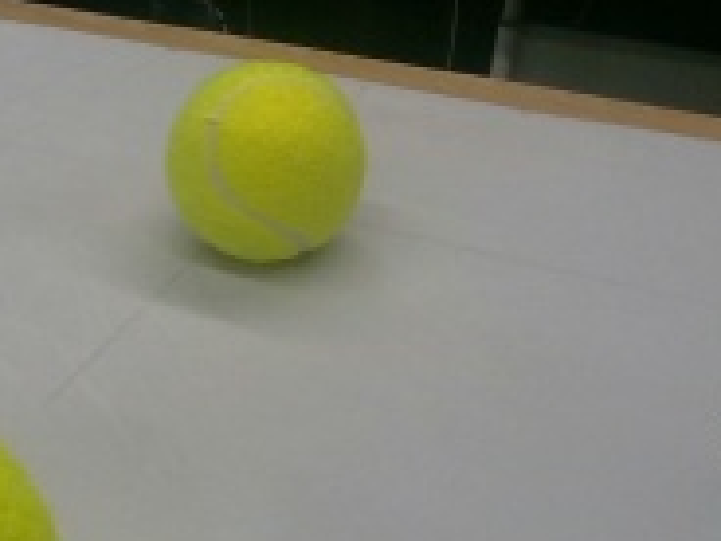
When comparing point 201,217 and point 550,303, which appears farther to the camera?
point 550,303

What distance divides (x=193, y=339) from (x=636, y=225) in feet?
0.60

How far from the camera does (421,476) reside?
21.4 centimetres

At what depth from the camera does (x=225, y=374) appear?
0.779 feet

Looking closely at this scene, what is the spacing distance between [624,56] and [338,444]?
1483mm

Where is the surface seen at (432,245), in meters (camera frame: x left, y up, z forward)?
(-0.025, 0.009, 0.311)

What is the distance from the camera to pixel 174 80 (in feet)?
1.41

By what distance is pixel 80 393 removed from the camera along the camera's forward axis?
22.4cm

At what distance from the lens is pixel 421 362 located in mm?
253

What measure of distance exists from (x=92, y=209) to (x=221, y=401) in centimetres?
11.8

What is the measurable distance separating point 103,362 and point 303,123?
3.63 inches

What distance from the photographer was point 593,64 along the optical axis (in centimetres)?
158.4

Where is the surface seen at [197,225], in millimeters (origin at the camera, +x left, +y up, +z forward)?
(53, 15, 270)

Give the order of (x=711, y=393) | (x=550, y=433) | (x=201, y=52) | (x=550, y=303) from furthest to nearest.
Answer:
(x=201, y=52), (x=550, y=303), (x=711, y=393), (x=550, y=433)

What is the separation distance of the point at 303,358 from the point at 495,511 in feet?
0.23

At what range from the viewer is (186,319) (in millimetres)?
257

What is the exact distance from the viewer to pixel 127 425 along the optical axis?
216 mm

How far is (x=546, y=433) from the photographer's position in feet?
0.76

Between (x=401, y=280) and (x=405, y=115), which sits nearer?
(x=401, y=280)

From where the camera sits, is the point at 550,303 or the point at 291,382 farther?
the point at 550,303

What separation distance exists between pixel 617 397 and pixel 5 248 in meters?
0.20

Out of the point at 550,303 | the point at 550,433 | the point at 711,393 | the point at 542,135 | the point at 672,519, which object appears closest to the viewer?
the point at 672,519

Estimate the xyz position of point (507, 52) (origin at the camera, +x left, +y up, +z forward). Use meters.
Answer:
(-0.265, 0.403, 1.611)
